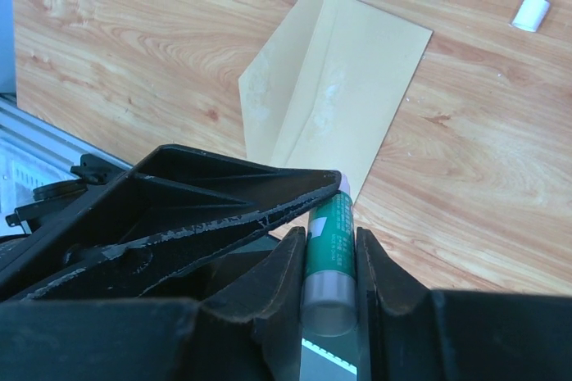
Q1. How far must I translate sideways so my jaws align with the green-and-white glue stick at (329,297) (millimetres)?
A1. 6 to the right

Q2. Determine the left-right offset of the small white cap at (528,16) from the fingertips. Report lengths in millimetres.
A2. 166 to the right

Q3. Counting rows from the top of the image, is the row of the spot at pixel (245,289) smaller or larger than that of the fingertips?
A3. larger

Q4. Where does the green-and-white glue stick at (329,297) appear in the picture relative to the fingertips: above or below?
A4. below

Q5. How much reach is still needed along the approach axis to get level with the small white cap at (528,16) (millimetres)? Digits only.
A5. 209

